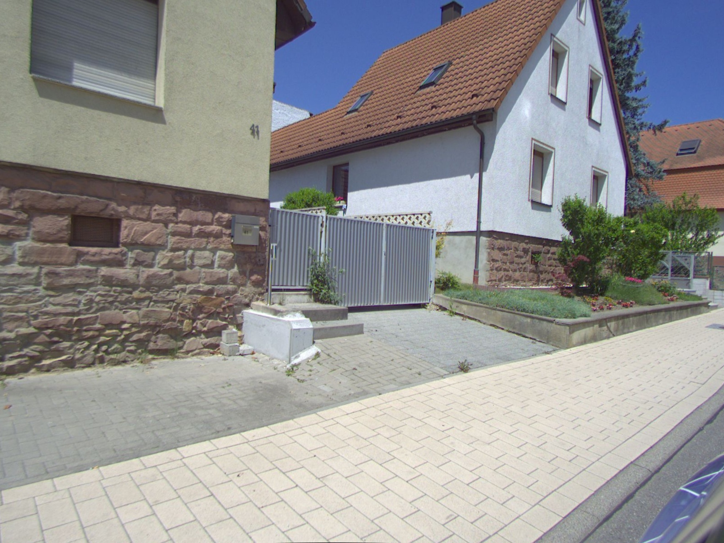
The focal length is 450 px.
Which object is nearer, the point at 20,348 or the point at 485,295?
the point at 20,348

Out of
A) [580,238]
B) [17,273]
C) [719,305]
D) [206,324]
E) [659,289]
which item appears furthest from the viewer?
[719,305]

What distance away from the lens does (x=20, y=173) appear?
4.22 m

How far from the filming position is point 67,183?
4502mm

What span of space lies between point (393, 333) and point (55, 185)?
15.0 ft

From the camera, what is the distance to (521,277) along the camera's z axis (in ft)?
36.7

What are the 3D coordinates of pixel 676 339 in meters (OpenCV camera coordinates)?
(5.66, 1.18, 8.52)

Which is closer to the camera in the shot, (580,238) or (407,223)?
(407,223)

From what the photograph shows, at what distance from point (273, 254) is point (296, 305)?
83cm

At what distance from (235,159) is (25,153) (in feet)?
7.55

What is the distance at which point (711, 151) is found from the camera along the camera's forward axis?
3106 centimetres

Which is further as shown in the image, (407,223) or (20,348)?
(407,223)

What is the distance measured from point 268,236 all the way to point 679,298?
12051 millimetres

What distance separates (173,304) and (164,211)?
1.09 m

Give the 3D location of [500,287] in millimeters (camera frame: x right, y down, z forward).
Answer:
(2793, 300, 9313)

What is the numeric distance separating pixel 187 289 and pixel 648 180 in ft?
92.5

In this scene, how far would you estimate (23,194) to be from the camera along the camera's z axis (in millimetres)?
4245

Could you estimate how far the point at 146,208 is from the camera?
16.6 feet

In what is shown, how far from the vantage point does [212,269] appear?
18.7 ft

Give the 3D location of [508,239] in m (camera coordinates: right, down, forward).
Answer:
(3.40, -0.73, 10.76)

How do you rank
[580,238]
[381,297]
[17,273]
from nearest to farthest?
[17,273]
[381,297]
[580,238]

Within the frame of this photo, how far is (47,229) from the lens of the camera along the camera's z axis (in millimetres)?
4401

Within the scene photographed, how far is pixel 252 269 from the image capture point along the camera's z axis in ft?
20.0
